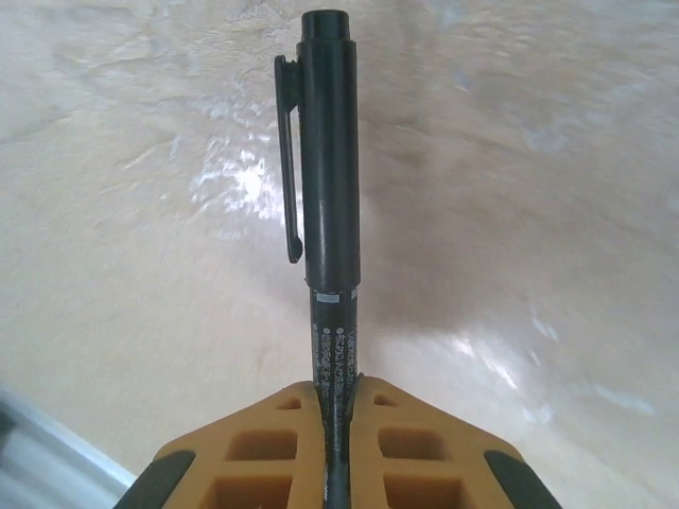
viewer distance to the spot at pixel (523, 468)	59 mm
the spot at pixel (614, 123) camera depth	81 mm
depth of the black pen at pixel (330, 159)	68 mm
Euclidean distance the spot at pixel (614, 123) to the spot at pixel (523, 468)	67 mm
